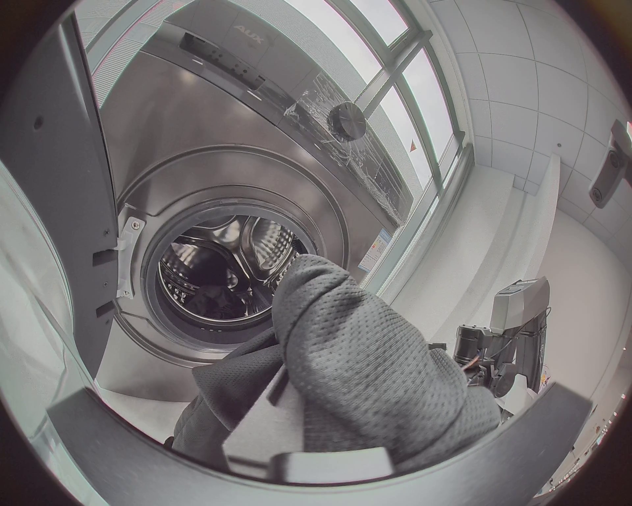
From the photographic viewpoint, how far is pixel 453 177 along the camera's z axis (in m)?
1.76

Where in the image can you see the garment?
(368, 368)

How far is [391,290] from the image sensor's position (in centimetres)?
200.3

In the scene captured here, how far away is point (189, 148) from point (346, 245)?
306mm

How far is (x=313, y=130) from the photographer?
202 mm

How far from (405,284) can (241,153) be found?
2265 millimetres

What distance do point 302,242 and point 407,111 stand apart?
5.484 ft

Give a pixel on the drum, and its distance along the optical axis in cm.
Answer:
[217,277], 54.4 cm

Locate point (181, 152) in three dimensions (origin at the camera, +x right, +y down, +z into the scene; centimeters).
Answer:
(-15.1, -11.3, 14.5)

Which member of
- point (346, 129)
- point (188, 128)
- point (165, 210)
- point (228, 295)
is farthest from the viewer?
point (228, 295)

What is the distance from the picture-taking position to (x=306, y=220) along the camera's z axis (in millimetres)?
283

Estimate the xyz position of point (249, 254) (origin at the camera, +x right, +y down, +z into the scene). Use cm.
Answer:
(-22.8, 0.8, 56.3)

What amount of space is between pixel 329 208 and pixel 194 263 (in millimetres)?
470

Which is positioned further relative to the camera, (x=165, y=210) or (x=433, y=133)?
(x=433, y=133)

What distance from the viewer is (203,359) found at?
310mm

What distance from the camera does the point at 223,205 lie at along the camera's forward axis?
0.659 feet

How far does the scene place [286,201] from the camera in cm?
25.0

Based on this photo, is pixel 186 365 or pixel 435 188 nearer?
pixel 186 365

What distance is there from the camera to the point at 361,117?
0.706 ft
